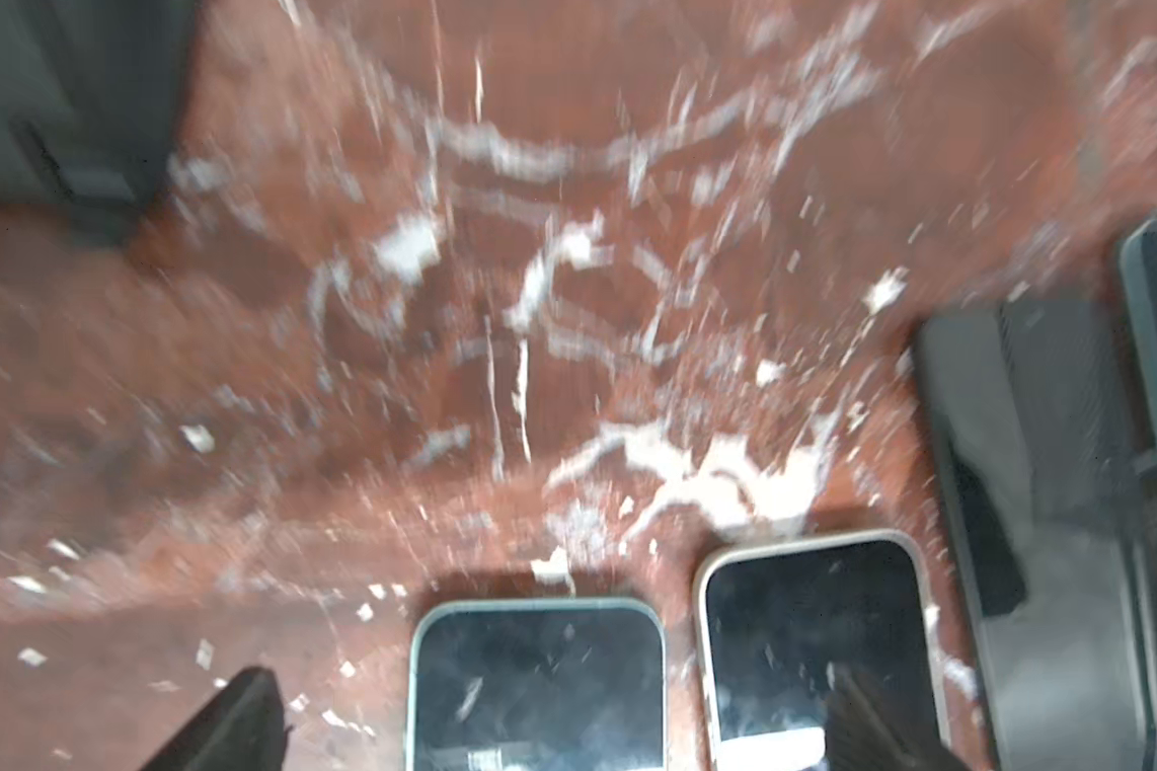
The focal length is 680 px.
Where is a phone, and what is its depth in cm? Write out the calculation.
Pixel: (535, 749)
Endpoints: (406, 765), (664, 765)
Apparent size = 664 - 406 = 258 px
Actual size: about 7.3 cm
Distance from the camera = focal length * actual size / apparent size = 680 * 7.3 / 258 = 19.2 cm
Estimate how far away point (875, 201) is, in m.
0.235
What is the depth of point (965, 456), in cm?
21.9
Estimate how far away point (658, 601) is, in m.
0.207
